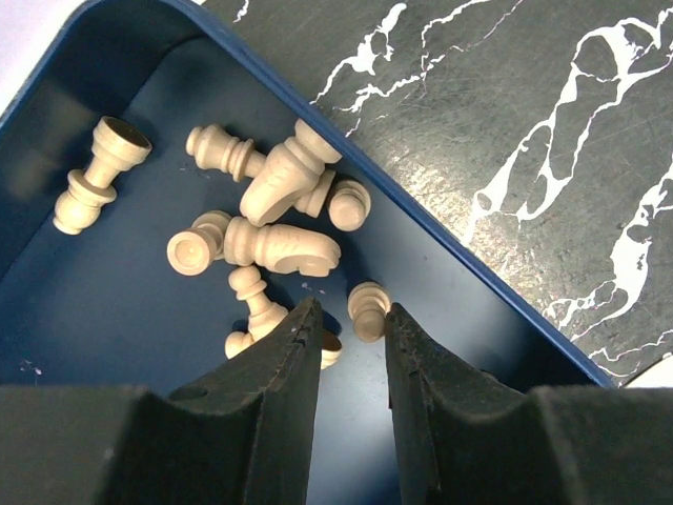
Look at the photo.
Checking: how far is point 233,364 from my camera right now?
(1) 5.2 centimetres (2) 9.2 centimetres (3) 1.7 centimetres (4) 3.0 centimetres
2
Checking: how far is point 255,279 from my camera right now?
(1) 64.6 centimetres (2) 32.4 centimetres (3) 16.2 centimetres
3
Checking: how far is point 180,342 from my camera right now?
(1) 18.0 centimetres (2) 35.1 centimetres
1
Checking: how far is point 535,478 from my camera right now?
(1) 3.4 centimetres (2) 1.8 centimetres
1
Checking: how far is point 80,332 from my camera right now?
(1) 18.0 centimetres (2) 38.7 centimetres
1
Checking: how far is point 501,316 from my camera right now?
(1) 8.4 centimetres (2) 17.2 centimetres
2
